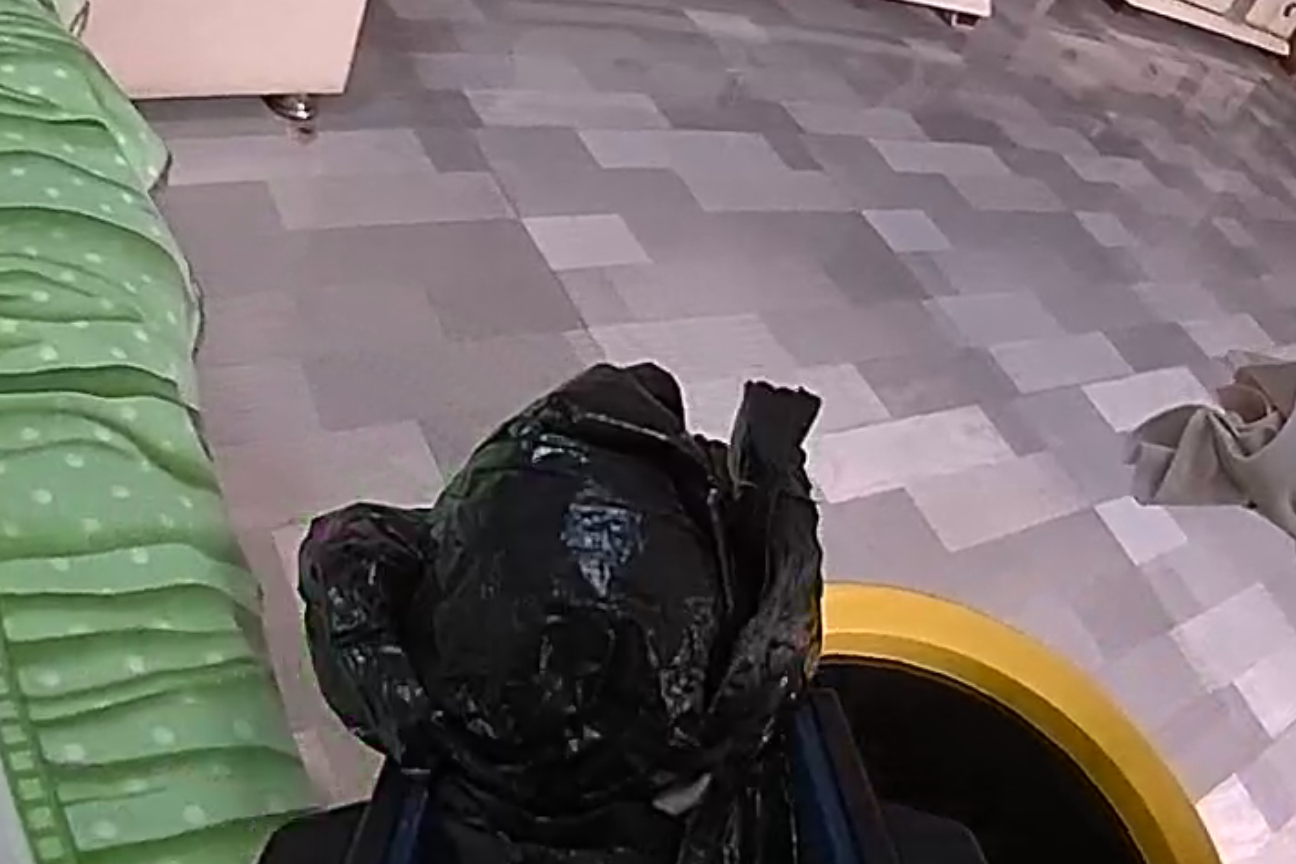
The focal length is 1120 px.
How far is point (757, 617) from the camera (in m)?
0.109
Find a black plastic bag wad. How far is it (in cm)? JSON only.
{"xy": [595, 642], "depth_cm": 10.0}
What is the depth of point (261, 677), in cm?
35.7
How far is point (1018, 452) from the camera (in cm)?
144.2
